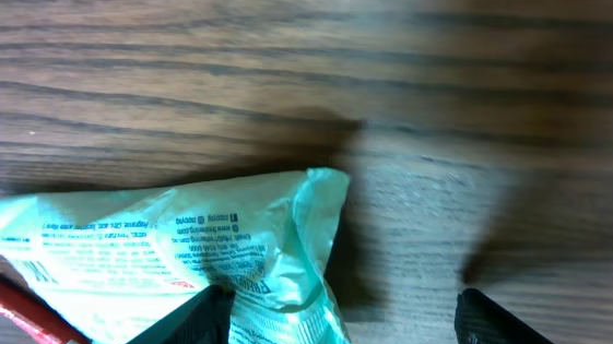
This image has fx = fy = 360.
1. Moving the packet located at [117, 252] which way, left or right, would make it more off-centre in the picture?
left
2. Sliding the camera sideways to get the barcode out of the shot quickest, which way should it move, right or left?
right
3. Would the barcode have to move leftward in the picture to reach its centre?
no
4. If the left and right halves of the photo were swapped, would the packet located at [117, 252] end up in the right half?
yes
